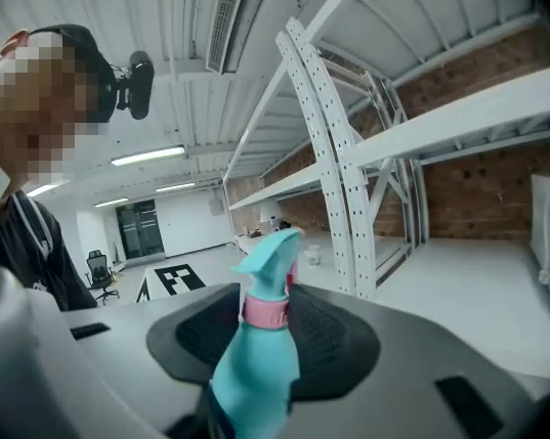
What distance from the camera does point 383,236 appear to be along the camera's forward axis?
91.3cm

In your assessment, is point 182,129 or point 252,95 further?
point 182,129

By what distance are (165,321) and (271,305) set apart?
60 mm

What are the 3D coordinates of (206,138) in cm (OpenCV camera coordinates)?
(-136.5, -162.7, 267.7)

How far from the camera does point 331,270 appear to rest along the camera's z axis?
0.65 meters

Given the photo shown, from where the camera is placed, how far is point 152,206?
5056 mm

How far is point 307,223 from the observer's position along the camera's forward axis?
1701 millimetres

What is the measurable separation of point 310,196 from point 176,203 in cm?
590.9

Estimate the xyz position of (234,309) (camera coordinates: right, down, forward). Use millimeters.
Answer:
(-28, 65, 100)

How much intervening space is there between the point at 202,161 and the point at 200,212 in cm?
282.1

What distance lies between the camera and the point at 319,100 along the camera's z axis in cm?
39.1

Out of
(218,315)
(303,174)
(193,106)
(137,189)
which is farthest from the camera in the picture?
(137,189)

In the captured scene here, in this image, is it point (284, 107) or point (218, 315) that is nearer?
point (218, 315)

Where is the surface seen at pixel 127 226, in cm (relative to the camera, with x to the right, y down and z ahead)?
(-578.8, 37.8, 457.7)

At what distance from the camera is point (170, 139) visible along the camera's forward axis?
7.392ft

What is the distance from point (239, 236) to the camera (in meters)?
2.08

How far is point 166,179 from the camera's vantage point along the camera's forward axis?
4.20 m

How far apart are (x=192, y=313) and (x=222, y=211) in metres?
6.79

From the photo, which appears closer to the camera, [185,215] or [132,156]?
[132,156]

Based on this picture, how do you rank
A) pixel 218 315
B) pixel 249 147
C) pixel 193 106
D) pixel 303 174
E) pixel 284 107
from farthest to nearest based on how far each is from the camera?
pixel 193 106, pixel 249 147, pixel 284 107, pixel 303 174, pixel 218 315

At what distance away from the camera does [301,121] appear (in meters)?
0.94

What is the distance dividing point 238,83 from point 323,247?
207.8 cm

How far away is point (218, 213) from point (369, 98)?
6.45 meters
